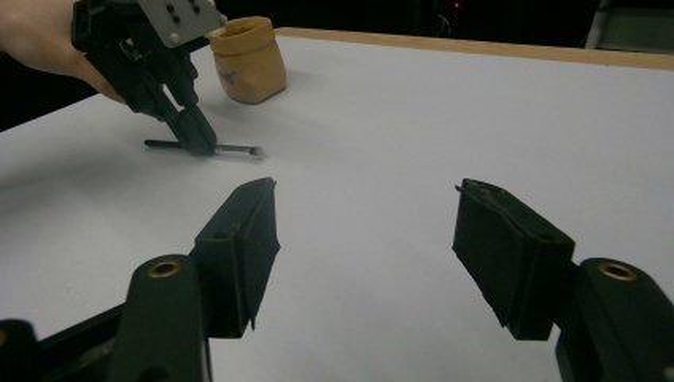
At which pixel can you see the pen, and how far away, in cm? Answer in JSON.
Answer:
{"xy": [237, 148], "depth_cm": 31.2}

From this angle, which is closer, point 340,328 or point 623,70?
point 340,328

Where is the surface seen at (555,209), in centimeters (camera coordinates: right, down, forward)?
(13.2, 1.1, 20.7)

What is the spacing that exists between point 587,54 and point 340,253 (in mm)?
392

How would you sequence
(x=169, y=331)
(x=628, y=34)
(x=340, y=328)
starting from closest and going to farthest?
(x=169, y=331) → (x=340, y=328) → (x=628, y=34)

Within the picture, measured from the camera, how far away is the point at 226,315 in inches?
2.89

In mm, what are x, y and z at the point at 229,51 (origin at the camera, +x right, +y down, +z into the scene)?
(-113, -147, 364)

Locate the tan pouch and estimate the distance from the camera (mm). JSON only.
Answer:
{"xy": [248, 59], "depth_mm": 370}

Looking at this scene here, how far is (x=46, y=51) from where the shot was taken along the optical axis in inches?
10.24

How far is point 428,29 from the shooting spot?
165.7cm

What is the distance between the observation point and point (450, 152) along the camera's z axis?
0.878 feet

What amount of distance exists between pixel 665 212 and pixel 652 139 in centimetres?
7.7

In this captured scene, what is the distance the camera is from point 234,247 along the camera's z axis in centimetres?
7.0

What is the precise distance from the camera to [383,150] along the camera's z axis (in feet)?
0.94

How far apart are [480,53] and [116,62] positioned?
414 mm

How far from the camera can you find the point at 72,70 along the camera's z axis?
0.873 ft

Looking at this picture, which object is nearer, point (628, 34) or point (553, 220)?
point (553, 220)

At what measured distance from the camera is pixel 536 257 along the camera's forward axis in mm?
70

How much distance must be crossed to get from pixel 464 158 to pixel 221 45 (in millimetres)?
273
